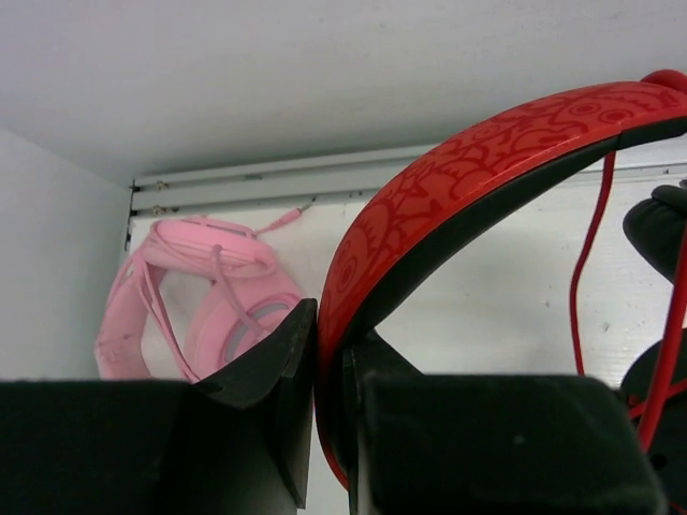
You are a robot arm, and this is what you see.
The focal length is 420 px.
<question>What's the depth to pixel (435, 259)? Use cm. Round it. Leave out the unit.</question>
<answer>9</answer>
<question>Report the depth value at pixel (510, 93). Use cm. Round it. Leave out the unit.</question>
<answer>35</answer>
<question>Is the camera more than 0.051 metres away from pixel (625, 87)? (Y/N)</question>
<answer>Y</answer>
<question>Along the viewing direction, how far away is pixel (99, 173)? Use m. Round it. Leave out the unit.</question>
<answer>0.51</answer>
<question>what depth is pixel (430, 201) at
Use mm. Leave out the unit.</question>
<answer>81</answer>
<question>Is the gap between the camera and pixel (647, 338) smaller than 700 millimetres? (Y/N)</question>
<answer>Y</answer>
